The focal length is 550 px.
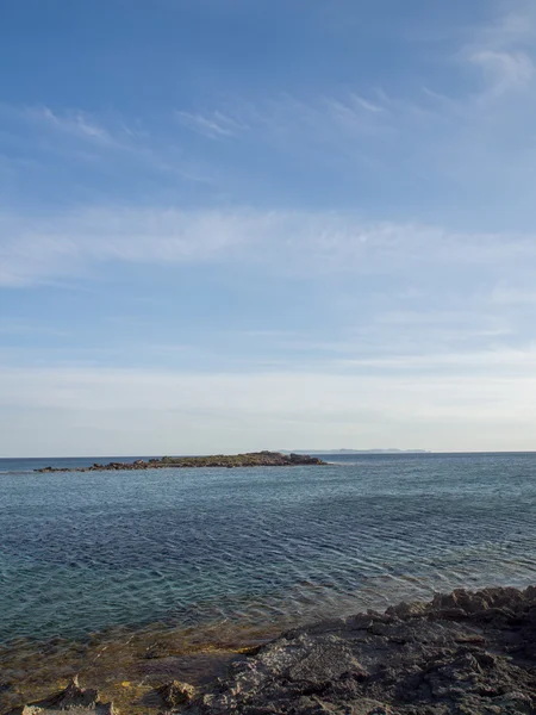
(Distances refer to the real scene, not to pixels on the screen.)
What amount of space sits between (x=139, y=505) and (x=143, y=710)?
42.4 meters

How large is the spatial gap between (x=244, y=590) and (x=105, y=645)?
21.2ft

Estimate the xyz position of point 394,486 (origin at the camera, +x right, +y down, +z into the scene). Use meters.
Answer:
(16.66, 16.98, 72.50)

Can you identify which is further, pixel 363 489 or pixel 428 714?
pixel 363 489

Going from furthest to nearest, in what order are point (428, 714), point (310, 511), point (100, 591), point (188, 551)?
point (310, 511) > point (188, 551) > point (100, 591) > point (428, 714)

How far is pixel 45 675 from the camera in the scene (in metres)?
13.4

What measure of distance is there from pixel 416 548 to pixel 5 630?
63.1 ft

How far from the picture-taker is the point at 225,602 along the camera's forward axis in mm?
19094

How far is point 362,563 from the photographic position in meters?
24.8

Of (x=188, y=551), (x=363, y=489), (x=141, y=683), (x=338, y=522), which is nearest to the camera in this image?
(x=141, y=683)

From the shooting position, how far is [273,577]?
22406mm

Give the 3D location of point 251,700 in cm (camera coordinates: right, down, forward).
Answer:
(-30, 636, 1025)

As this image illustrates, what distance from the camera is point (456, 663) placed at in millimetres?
10758

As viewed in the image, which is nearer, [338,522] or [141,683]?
[141,683]

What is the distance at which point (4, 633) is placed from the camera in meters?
16.5

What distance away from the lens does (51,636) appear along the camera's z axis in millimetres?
16188

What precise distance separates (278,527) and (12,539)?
16480 millimetres

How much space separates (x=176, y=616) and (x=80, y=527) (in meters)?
23.1

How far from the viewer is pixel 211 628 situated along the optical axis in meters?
16.4

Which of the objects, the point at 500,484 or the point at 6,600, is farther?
the point at 500,484

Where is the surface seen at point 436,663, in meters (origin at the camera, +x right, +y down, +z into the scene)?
(3.34, 6.06, 10.94)

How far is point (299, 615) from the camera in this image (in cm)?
1733

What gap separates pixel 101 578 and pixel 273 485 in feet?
176
